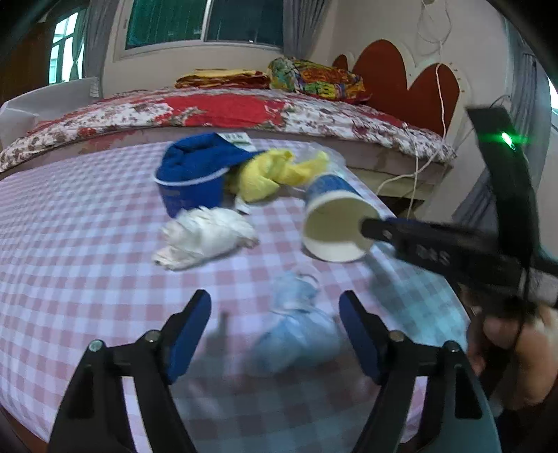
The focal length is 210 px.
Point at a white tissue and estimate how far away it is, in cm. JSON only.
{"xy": [202, 233], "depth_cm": 16.3}
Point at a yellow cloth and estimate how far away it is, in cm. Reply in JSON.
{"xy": [260, 176], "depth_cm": 22.4}
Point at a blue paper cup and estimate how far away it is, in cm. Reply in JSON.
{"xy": [204, 191], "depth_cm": 19.9}
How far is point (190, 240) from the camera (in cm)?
15.7
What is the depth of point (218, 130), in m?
0.44
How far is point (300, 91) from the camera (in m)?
1.09
